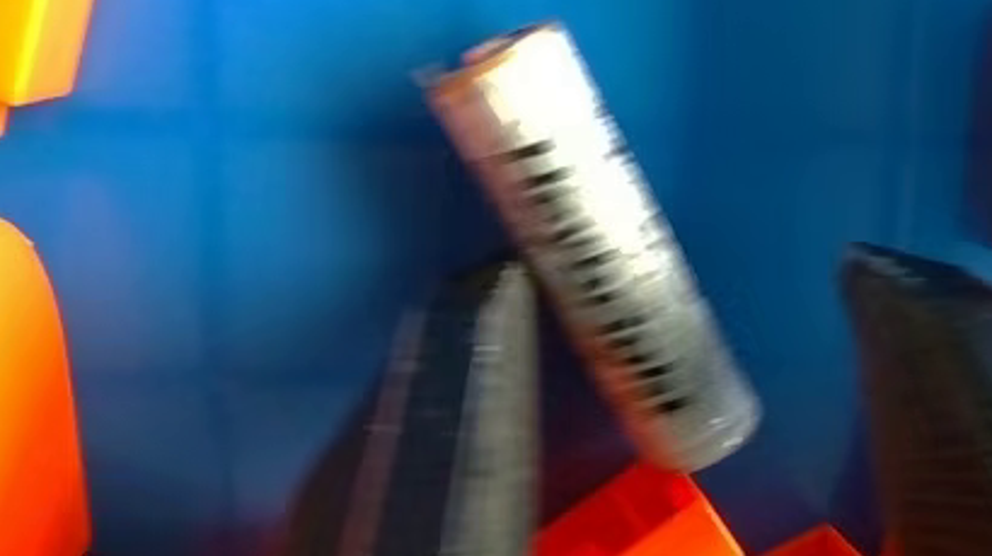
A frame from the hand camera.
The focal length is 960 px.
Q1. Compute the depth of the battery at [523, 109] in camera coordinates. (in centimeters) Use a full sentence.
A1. Measured from the camera, the battery at [523, 109] is 9.0 cm away.

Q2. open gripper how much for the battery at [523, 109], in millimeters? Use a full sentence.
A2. In reality, the battery at [523, 109] is 14 mm wide.

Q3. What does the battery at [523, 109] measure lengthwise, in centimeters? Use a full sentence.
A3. Measured end to end, the battery at [523, 109] is approximately 5.0 cm.

